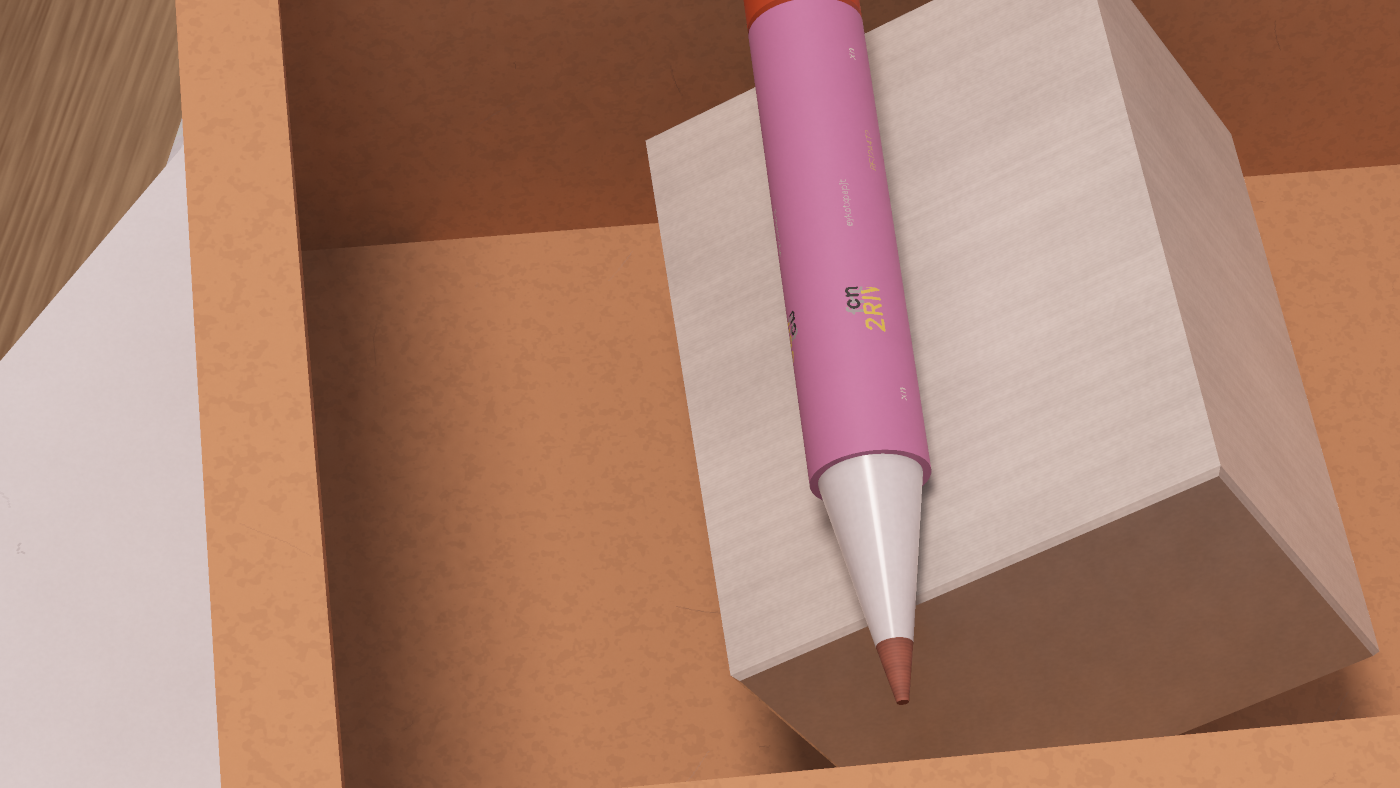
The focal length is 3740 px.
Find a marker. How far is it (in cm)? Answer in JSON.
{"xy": [845, 303], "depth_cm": 48.0}
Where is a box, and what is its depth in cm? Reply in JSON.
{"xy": [1047, 403], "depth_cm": 47.9}
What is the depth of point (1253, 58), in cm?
57.7
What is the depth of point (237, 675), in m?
0.396
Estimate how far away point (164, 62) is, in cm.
162.5
